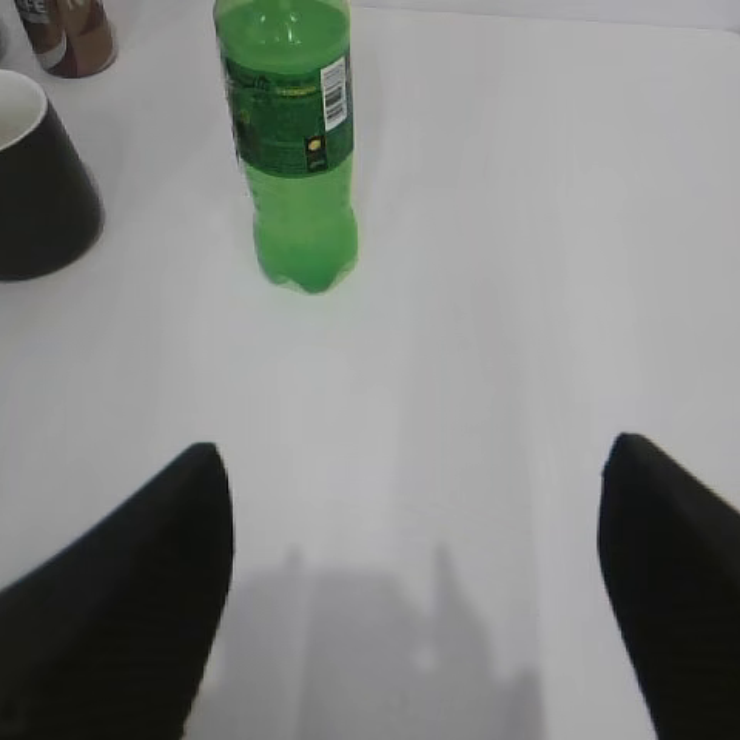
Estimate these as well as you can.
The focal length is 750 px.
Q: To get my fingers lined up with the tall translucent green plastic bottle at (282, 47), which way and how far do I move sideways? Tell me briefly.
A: Roughly 2.1 inches left.
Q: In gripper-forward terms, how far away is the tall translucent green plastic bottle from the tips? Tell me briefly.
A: 9.6 inches in the pointing direction.
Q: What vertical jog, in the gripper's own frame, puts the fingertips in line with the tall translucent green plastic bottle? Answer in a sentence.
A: It's 2.1 inches up.
